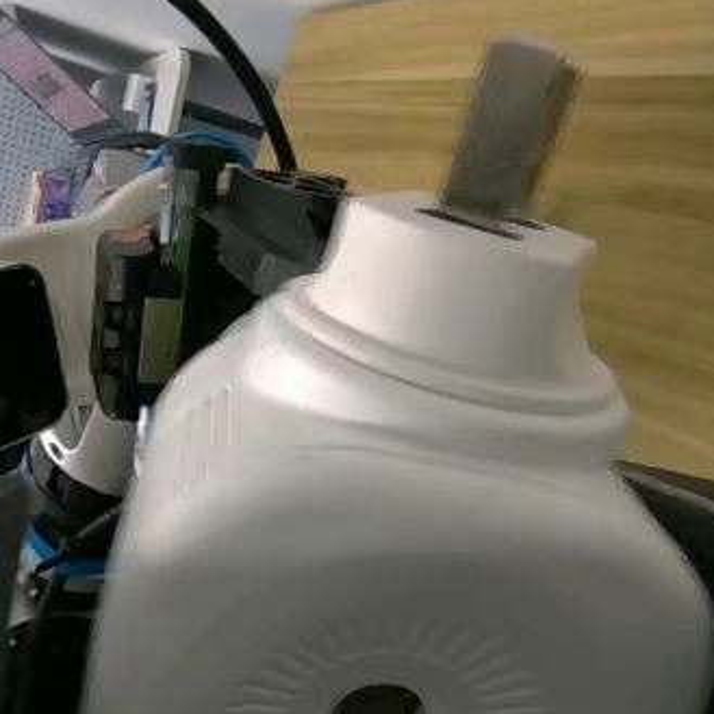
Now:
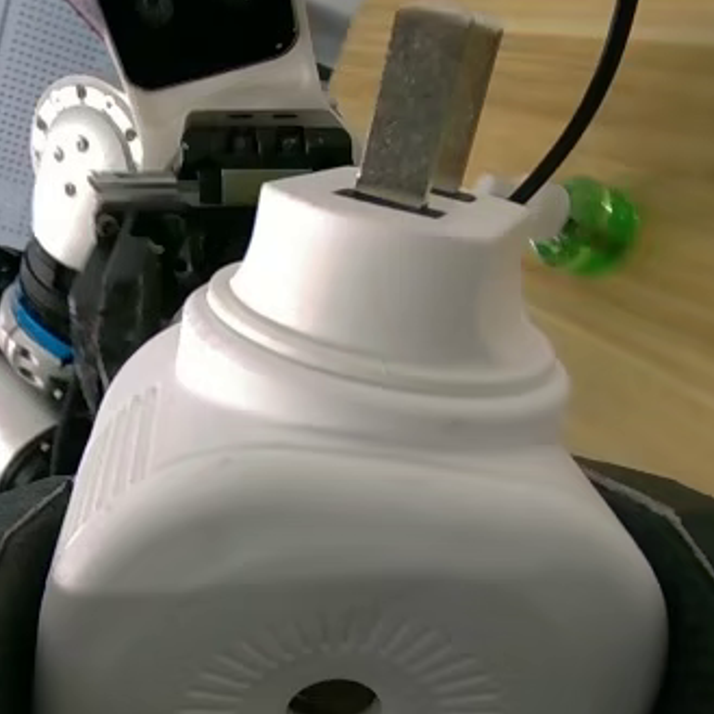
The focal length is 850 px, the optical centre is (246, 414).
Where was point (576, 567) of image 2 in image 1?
moved
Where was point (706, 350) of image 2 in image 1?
[629, 366]
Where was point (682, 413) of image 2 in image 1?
hidden
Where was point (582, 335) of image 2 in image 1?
hidden
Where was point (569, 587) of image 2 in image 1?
moved
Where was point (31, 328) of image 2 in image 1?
moved
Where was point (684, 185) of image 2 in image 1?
[594, 209]
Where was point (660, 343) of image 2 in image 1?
hidden
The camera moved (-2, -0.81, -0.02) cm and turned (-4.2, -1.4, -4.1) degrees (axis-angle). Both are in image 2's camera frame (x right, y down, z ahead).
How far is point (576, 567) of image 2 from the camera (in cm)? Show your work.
Same point in image 1: it moved, so can't triangulate
Estimated depth ≈ 6.9 cm
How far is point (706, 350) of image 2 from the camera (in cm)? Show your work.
Same point in image 1: (629, 366)
Lens distortion: small
Corrected for the turn = (629, 366) rotated by (4.2, 1.4, 4.1) degrees = (661, 331)
Parallax in x = 661 - 706 = -45 px
Pixels from centre = 661 - 246 = 415 px
Depth = (focal length * move right - pixels from centre * move ahead) / parallax = (850 * (-2) - 415 * (-0.02)) / (-45) = (-1700 - (-8.3)) / (-45) = -1691.7 / (-45) = 37.6 cm
